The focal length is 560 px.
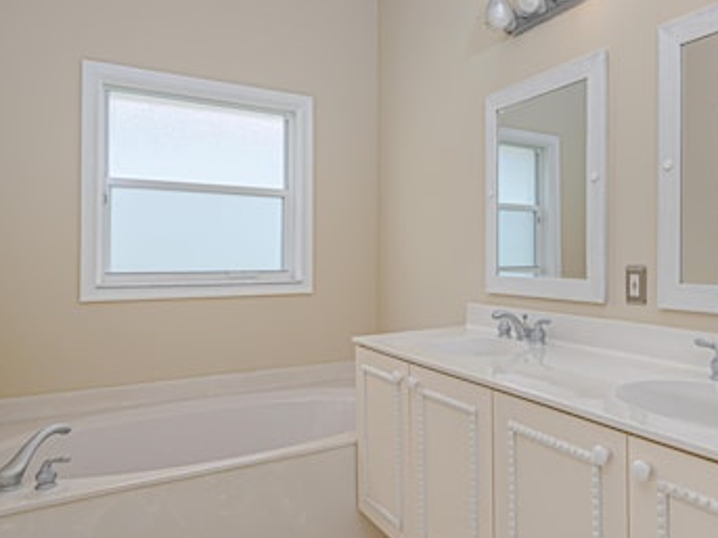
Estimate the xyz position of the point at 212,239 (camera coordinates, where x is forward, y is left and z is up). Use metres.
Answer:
(2.92, 0.69, 0.15)

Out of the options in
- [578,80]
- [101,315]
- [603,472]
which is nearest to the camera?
[603,472]

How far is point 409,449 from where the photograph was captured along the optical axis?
5.92ft

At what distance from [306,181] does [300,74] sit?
552 millimetres

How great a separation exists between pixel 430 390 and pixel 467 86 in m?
1.34

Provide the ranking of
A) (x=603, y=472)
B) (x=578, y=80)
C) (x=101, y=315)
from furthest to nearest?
(x=101, y=315) → (x=578, y=80) → (x=603, y=472)

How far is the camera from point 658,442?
0.96 metres

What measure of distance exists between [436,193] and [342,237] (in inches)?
27.6

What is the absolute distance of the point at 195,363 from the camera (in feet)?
9.27

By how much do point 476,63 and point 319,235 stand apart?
1.25 meters

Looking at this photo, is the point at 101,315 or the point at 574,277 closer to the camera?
the point at 574,277

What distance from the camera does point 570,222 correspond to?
180cm

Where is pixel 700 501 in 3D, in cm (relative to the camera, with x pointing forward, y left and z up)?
(88, -58, -40)

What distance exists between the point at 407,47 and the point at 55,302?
6.43 ft

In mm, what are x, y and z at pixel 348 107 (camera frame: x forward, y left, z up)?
(3065, 36, 886)

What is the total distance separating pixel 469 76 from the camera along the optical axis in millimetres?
2296

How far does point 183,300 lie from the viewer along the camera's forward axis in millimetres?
2803

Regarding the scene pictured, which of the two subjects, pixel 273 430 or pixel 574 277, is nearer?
pixel 574 277

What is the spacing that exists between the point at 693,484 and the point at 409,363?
3.22 ft

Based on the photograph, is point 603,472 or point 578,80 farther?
point 578,80

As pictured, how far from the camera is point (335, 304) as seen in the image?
3101 mm

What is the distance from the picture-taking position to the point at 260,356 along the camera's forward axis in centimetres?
295

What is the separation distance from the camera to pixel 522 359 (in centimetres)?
167
